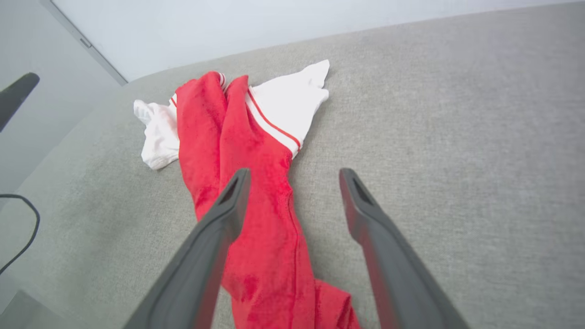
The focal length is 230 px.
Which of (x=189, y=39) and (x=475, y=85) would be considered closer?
(x=475, y=85)

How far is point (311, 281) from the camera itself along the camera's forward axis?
143 millimetres

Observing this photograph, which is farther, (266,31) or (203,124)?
(266,31)

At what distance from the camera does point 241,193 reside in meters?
0.091

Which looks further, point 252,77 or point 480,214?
point 252,77

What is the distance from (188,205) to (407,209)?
21.0 cm

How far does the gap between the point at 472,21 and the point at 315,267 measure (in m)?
0.385

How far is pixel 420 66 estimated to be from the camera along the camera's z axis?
0.256 m

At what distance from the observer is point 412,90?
0.763 feet

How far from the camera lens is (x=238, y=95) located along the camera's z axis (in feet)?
0.905

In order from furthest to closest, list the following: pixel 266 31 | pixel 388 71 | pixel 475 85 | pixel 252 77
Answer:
pixel 266 31
pixel 252 77
pixel 388 71
pixel 475 85

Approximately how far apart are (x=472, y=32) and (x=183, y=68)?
1.834 feet

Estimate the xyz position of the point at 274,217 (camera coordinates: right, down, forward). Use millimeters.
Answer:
(-13, 44, 176)

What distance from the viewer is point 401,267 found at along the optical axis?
0.063 m

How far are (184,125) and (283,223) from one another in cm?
17.3

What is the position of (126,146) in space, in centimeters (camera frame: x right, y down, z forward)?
(-26.1, -2.4, 34.6)

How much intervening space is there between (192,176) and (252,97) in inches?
4.99

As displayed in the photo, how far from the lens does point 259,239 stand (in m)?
0.166

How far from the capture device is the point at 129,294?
8.22 inches

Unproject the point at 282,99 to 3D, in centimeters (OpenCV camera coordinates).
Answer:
(-1.0, -7.4, 26.4)

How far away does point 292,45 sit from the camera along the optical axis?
41.5 cm

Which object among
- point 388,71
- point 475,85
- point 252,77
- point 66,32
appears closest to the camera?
point 475,85

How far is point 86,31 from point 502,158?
1.181 metres
